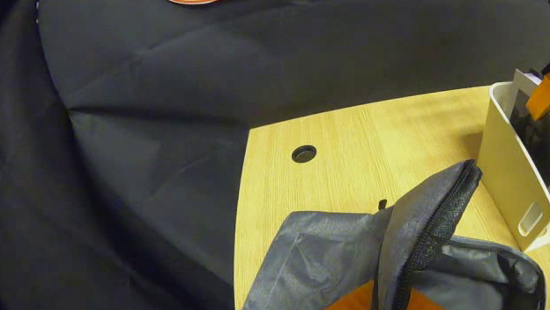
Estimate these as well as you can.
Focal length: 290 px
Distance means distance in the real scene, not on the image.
**Question:** I'd like to know the distance between the spot at pixel x=196, y=156 and the spot at pixel x=525, y=4. Use a full sentence.
**Answer:** The straight-line distance between the spot at pixel x=196, y=156 and the spot at pixel x=525, y=4 is 37.1 inches.

**Question:** wooden table visible? Reply YES or NO.
**Answer:** YES

